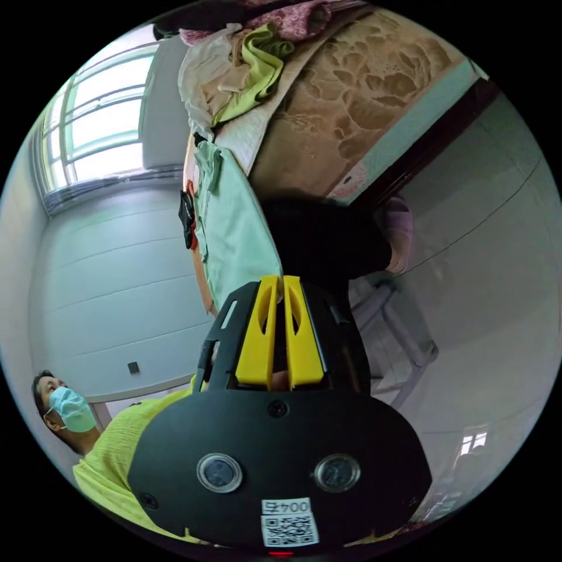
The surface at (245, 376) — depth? Maybe 6 cm.
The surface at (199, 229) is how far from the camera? Around 75 cm.
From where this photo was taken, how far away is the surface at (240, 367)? Close to 6 cm.
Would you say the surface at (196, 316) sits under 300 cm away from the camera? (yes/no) yes
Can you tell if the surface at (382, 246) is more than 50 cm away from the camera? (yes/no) no
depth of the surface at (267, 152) The depth is 21 cm.
